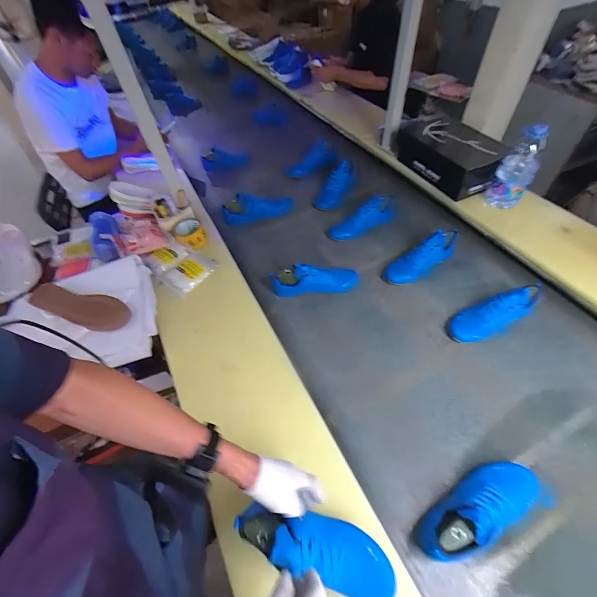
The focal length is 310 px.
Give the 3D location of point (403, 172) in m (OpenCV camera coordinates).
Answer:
(0.424, -0.508, 1.238)

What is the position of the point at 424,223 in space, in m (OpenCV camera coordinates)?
(0.454, -0.269, 1.101)

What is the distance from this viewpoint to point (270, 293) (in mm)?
938

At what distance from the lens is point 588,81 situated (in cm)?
177.2

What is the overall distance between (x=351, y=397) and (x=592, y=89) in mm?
2411

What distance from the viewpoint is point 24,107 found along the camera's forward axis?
1.222 meters

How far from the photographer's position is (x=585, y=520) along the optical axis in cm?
56.2

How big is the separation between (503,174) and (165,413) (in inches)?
49.68

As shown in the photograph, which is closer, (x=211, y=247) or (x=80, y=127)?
(x=211, y=247)

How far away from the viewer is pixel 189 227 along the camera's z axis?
1004 mm

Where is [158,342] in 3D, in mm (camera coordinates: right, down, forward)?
(-368, 117, 804)

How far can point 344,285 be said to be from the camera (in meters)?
0.898

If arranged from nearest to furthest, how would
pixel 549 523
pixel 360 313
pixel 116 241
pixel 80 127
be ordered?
pixel 549 523 < pixel 360 313 < pixel 116 241 < pixel 80 127

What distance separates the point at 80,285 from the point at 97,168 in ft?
2.406

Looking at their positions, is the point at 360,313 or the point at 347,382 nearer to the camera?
the point at 347,382

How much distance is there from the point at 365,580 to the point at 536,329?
0.726 metres

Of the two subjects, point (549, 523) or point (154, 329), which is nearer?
point (549, 523)

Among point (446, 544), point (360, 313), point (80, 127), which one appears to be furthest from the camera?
point (80, 127)

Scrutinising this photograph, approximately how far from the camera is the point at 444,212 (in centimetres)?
111.4

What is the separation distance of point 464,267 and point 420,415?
0.540 m

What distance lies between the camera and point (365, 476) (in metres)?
0.656

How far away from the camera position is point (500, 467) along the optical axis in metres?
0.612

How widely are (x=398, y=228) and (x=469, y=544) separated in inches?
34.78
